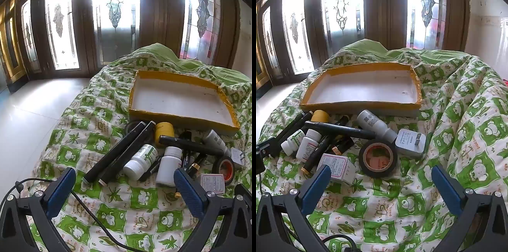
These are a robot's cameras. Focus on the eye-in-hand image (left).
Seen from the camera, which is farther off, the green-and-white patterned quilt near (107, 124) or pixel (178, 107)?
Pixel (178, 107)
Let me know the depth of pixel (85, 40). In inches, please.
42.9 in
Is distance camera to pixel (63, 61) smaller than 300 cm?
Yes
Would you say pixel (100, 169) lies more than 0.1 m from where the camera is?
Yes
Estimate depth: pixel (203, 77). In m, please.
0.380 m
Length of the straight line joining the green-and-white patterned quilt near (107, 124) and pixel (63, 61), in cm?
175.2 cm
